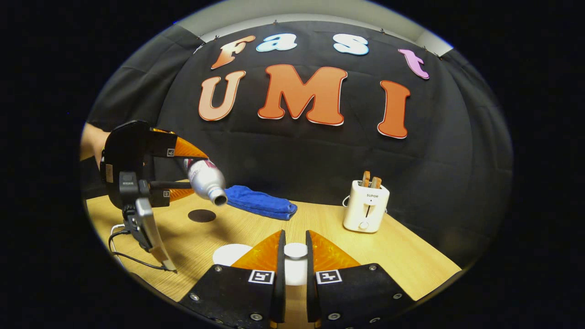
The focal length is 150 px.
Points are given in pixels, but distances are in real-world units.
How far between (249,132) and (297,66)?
0.429m

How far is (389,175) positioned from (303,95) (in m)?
0.536

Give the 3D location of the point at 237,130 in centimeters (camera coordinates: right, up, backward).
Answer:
(-26.4, 20.3, -62.9)

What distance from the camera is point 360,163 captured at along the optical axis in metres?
0.560

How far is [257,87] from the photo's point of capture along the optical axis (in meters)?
0.576

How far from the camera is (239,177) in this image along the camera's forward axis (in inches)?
26.76

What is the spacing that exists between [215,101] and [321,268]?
0.843 metres

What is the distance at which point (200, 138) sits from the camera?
0.669 m

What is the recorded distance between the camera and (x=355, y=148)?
54.9 cm

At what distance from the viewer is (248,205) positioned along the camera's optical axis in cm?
53.0

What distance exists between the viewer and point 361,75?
0.465 m

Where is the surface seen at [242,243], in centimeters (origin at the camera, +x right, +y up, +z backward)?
(-13.3, -22.2, -31.7)

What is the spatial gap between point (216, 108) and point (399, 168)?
93.4 cm

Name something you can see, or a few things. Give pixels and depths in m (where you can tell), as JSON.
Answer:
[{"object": "white lid", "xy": [295, 250], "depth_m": 0.106}, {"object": "table", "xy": [402, 256]}, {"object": "blue cloth", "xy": [260, 203], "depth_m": 0.540}, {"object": "bottle", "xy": [204, 178]}, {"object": "teacup", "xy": [296, 272], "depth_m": 0.081}, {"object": "coaster", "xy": [202, 215], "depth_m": 0.410}]

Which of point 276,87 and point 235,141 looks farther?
point 235,141

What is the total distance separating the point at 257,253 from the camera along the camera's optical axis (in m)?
0.097

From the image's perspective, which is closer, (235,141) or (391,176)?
(391,176)
